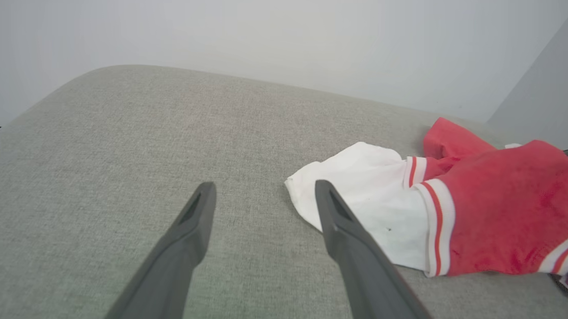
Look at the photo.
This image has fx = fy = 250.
distance pixel (477, 59) and pixel (132, 227)
Answer in centimetres. Answer: 73.0
Which is the more faraway one, pixel (477, 59) or pixel (91, 228)? Answer: pixel (477, 59)
Depth to pixel (132, 227), please. Answer in centimetres. Answer: 17.2
Let me know the depth of pixel (447, 126). Answer in centimetres. Answer: 31.2
Tell me the distance between the camera and pixel (510, 190). Answer in centimetres. Answer: 18.0
Distance between pixel (447, 126) and pixel (91, 228) please
Answer in centimetres. Answer: 37.6
